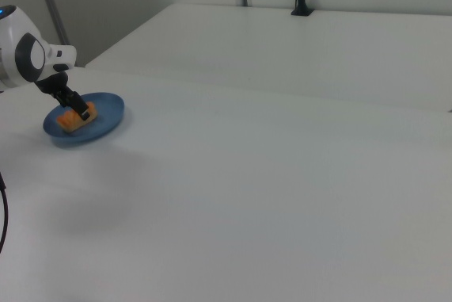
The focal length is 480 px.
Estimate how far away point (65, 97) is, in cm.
121.6
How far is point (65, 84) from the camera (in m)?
1.201
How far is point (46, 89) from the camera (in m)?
1.180
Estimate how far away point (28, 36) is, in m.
1.047
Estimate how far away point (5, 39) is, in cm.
101.1
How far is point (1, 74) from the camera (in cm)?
100.2
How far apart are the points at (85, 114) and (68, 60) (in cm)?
18.0
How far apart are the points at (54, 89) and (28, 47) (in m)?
0.184
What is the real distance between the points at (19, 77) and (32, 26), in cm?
13.6
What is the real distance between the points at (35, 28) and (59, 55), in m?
0.084
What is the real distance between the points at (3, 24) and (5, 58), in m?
0.078
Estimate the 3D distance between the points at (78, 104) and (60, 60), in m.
0.130
